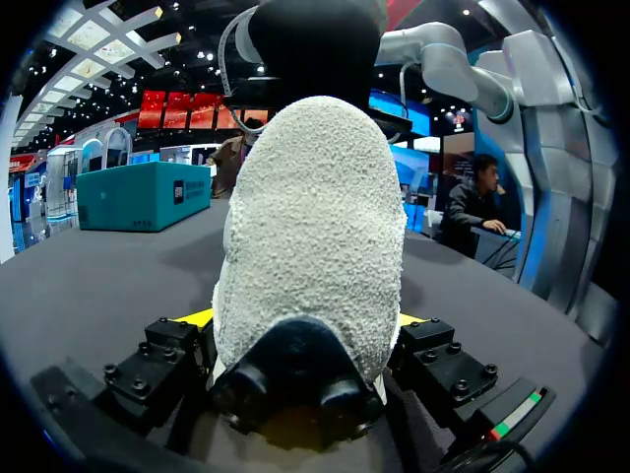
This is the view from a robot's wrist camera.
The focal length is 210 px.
Which is the closer of the two, the spot at pixel x=298, y=222 or the spot at pixel x=159, y=111?
The spot at pixel x=298, y=222.

Could you check which is nearer to the camera, the spot at pixel x=481, y=297 or the spot at pixel x=211, y=122?
The spot at pixel x=481, y=297.

Which has the lower depth value, the spot at pixel x=174, y=163 or the spot at pixel x=419, y=164?
The spot at pixel x=174, y=163.

How far is the spot at pixel x=179, y=85 from me, looking through this camera?
Approximately 3.59 m.

